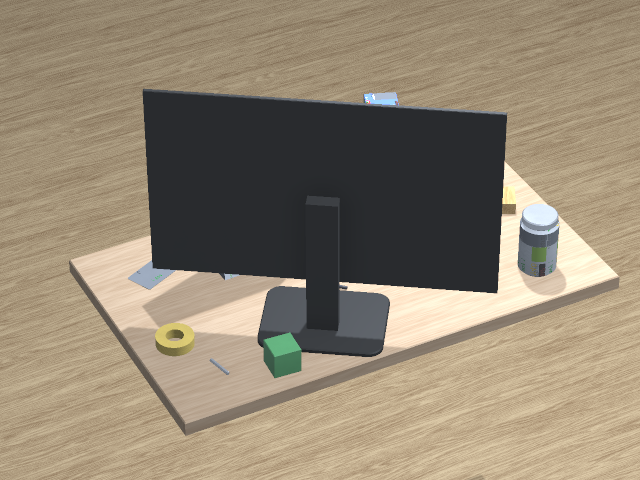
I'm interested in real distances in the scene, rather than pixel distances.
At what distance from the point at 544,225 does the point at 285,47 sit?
2.388 m

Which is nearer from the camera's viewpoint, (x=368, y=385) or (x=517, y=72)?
(x=368, y=385)

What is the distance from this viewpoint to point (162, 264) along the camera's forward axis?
4.200 metres

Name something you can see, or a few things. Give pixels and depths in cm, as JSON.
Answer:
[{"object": "block", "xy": [282, 355], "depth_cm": 409.9}, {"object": "monitor", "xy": [325, 203], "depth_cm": 405.3}]

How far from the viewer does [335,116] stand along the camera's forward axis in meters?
3.967

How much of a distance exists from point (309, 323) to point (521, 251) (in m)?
0.417

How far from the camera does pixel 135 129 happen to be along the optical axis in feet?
20.495

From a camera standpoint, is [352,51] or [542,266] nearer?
[542,266]

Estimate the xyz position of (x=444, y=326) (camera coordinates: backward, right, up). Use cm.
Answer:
(-423.4, 21.8, -15.2)

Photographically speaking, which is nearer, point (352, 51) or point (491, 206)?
point (491, 206)

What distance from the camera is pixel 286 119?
398.3 centimetres

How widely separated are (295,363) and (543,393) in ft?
4.632

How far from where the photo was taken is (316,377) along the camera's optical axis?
4126 millimetres

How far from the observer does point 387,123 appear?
156.03 inches

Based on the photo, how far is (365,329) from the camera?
421.2 cm

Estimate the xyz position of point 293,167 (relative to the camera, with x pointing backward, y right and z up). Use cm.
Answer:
(-404.0, -4.4, 12.1)

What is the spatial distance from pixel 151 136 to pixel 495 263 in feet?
2.043

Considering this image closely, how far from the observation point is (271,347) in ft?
13.492
